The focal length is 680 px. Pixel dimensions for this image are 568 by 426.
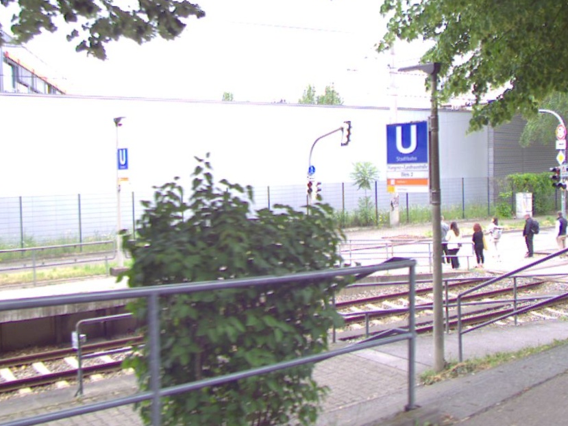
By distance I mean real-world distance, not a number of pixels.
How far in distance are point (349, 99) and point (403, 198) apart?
7.09m

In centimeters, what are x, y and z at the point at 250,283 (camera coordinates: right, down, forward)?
(-90, 176, 1791)

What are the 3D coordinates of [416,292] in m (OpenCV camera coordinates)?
(3.76, 2.15, 19.84)

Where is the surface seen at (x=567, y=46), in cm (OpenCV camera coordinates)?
(329, -187, 810)

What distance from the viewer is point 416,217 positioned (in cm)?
4101

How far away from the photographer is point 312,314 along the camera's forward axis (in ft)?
56.8

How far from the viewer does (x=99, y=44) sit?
22.6ft

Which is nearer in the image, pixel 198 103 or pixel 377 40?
pixel 377 40

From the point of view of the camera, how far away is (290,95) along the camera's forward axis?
42444 millimetres

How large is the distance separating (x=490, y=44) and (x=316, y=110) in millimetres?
32238

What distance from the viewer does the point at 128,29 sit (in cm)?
700

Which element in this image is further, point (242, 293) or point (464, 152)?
point (464, 152)

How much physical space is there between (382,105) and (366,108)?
1423 mm

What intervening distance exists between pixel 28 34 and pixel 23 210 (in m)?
26.0

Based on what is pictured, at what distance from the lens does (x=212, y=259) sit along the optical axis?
11.8 feet

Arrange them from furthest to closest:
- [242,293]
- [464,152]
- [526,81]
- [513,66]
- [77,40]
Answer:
[464,152] > [242,293] > [513,66] > [526,81] > [77,40]

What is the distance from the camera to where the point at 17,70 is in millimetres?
45603

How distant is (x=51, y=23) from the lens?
689cm

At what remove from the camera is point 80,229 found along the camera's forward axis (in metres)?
32.1

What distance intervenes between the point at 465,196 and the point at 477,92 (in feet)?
114

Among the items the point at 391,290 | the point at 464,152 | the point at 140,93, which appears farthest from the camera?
the point at 464,152

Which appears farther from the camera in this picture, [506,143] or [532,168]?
[506,143]

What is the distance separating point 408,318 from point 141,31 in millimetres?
11547
